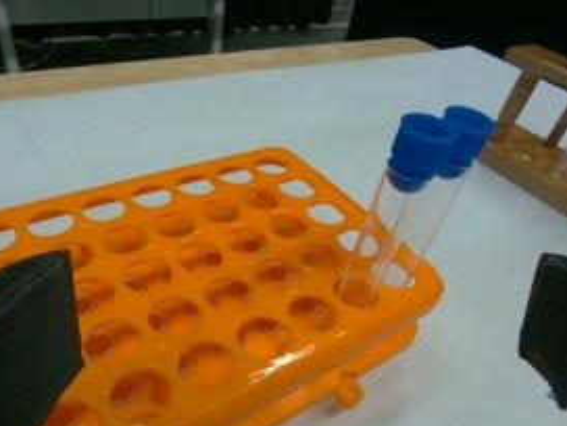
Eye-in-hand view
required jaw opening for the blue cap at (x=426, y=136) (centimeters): 1.5
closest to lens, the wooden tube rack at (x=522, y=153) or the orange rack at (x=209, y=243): orange rack
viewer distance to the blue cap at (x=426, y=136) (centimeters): 12.6
